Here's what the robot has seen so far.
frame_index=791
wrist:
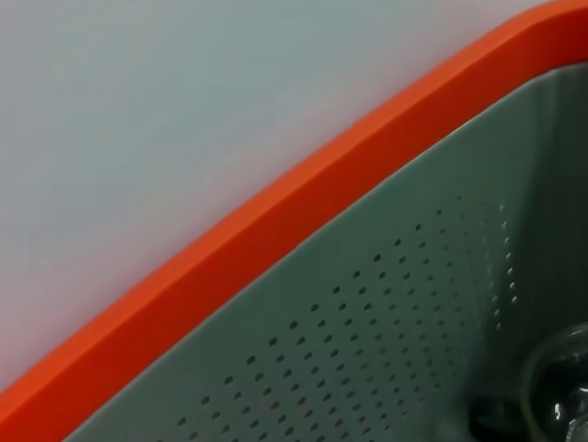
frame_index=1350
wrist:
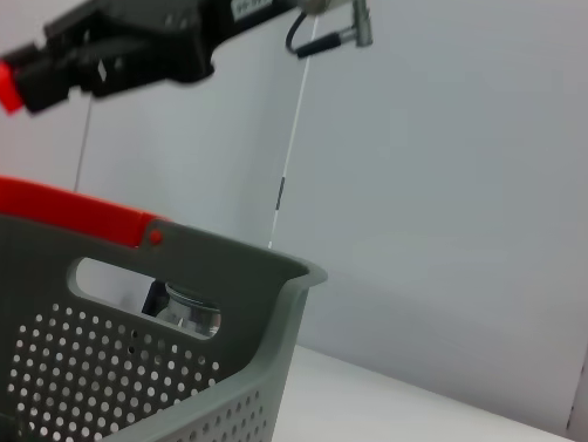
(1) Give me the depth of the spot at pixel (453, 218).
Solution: Roughly 34.2 in.
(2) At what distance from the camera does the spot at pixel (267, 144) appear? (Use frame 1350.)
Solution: About 34.7 in.
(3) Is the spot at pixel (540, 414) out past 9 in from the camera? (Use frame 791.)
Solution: yes
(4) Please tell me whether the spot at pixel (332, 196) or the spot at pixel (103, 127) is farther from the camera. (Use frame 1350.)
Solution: The spot at pixel (332, 196) is further.
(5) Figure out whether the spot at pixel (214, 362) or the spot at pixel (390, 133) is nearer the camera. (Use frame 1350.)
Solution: The closer one is the spot at pixel (214, 362).
